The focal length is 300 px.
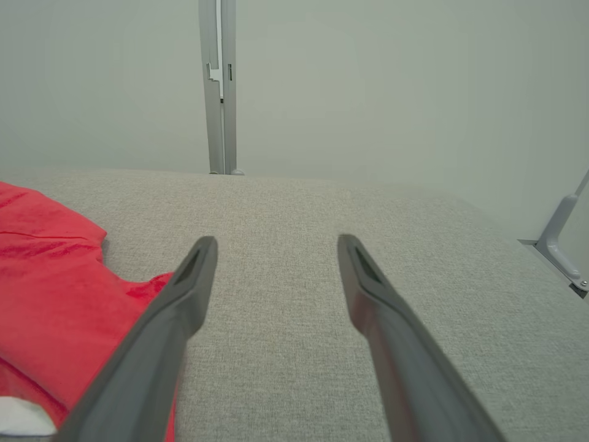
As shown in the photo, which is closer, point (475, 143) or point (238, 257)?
point (238, 257)

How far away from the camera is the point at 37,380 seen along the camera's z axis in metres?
0.15

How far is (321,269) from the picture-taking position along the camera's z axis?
0.30m

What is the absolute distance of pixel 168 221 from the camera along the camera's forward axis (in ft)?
1.09

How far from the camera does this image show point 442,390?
0.192 feet

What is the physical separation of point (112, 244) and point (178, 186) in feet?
0.51

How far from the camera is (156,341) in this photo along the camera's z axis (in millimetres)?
65

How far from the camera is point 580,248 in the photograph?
930 millimetres

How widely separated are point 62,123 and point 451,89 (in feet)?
3.22

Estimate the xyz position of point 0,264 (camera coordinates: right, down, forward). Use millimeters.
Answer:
(-225, 33, 205)

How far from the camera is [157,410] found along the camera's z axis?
0.197ft

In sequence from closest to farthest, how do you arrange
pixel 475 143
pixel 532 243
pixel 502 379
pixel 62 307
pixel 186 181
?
pixel 62 307
pixel 502 379
pixel 186 181
pixel 475 143
pixel 532 243

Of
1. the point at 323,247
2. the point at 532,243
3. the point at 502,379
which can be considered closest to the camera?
the point at 502,379

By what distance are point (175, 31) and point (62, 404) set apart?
0.73m

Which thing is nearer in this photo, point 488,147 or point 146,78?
point 146,78

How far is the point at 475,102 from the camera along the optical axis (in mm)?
765

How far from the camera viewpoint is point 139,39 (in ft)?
2.10

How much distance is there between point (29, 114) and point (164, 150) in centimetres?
35.6

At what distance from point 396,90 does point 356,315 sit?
0.77 m

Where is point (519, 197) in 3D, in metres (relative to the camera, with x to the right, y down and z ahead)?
(0.643, -0.068, 0.909)

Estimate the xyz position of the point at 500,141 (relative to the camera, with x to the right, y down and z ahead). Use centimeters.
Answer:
(53.3, -20.6, 81.9)

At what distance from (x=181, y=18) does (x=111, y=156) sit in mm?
394
